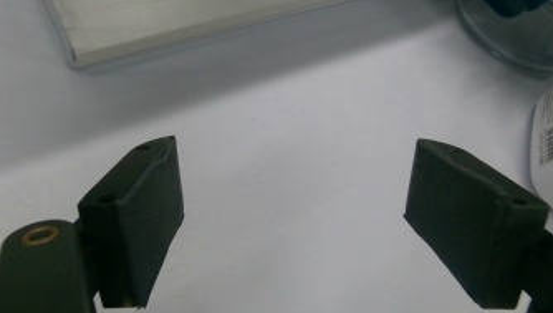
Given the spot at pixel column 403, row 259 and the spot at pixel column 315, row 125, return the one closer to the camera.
The spot at pixel column 403, row 259.
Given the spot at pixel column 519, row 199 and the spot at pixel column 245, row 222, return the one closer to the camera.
The spot at pixel column 519, row 199.
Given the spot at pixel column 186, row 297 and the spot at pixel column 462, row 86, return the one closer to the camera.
The spot at pixel column 186, row 297.
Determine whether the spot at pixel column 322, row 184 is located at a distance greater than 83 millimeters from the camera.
Yes.
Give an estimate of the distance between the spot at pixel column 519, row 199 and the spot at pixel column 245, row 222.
128 millimeters.
